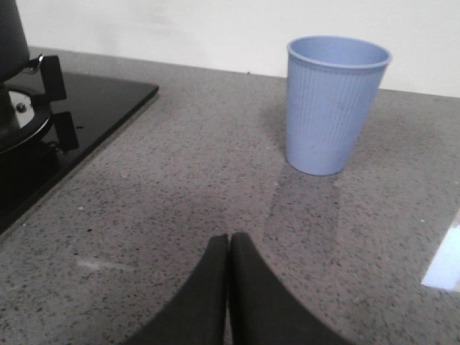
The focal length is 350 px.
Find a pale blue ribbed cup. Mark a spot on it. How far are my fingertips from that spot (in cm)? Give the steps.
Where the fingertips would meet: pixel (234, 260), depth ≈ 11.7 cm
Pale blue ribbed cup: pixel (334, 71), depth ≈ 25.2 cm
Ahead = object depth - fingertip depth = 25.2 - 11.7 = 13.5 cm
Right of the fingertips ≈ 7.2 cm
Down from the fingertips ≈ -9.8 cm
Total distance = sqrt(ahead^2 + right^2 + down^2) = sqrt(13.5^2 + 7.2^2 + (-9.8)^2) = 18.2 cm
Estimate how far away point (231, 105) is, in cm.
44.1
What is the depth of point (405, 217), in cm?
28.0
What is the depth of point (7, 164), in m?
0.306
